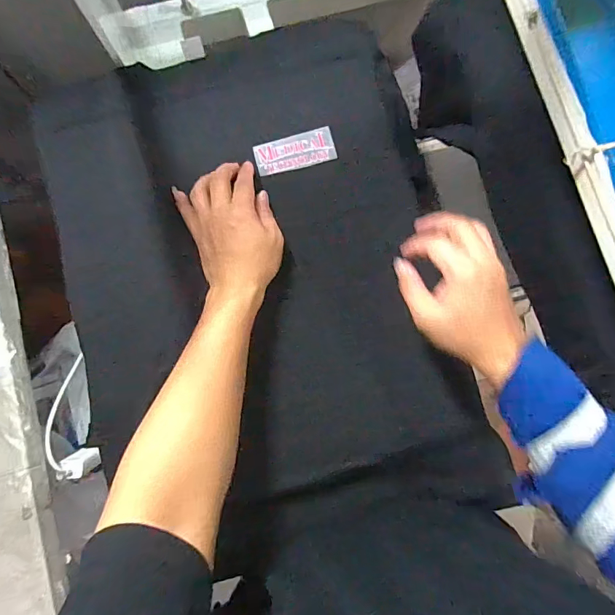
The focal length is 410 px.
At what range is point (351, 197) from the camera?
0.48m

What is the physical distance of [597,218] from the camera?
40.2 cm

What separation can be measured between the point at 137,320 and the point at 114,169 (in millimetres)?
178

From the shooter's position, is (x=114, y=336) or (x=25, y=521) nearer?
(x=114, y=336)

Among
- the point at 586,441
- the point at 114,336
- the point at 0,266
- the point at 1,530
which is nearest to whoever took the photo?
the point at 586,441

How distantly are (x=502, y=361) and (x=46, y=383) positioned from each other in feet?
2.67

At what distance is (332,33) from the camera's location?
51.2 centimetres

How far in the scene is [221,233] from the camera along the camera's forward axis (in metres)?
0.42

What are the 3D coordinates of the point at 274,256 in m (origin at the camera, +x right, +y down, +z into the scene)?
(-0.035, -0.053, 0.429)

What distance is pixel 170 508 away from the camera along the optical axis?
0.968 ft

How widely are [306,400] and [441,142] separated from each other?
16.16 inches

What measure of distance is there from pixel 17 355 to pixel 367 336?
1.668 feet

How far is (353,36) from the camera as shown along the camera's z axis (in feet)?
1.66

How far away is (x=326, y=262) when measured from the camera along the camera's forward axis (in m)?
0.47

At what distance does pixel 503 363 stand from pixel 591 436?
8.0cm

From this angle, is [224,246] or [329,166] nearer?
[224,246]

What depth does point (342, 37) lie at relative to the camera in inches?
20.03

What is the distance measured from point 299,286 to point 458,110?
0.35 m

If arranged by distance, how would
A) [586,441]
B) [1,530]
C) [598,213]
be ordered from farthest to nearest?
[1,530] → [598,213] → [586,441]

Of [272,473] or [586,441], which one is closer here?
[586,441]

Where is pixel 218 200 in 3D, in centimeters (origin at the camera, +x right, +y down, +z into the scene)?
(-9.3, -11.2, 42.8)

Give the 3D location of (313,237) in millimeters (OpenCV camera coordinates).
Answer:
(7, -81, 472)

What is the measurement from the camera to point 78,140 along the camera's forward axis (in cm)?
47.7
